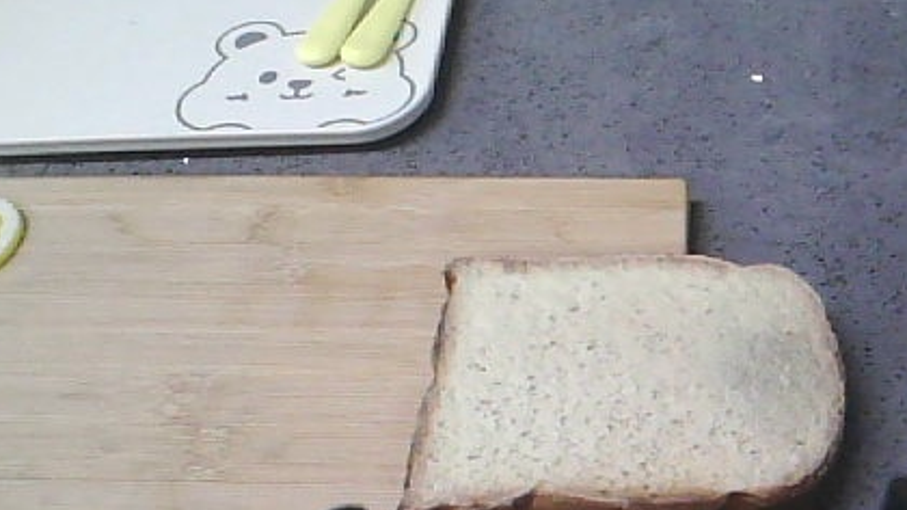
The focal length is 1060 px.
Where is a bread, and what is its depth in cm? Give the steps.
Position in the image: (638, 398)
Opposite edges: (423, 403), (844, 392)
Size in pixels = sqrt((844 - 423)^2 + (403 - 392)^2) = 421 px
Physical size: about 13.6 cm
Depth = focal length * physical size / size in pixels = 1060 * 13.6 / 421 = 34.2 cm
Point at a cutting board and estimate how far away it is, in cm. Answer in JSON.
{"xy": [186, 372], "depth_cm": 38.0}
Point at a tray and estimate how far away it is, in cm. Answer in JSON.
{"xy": [139, 27], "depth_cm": 56.3}
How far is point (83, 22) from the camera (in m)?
0.569
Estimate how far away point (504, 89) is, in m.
0.515
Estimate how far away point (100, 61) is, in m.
0.541
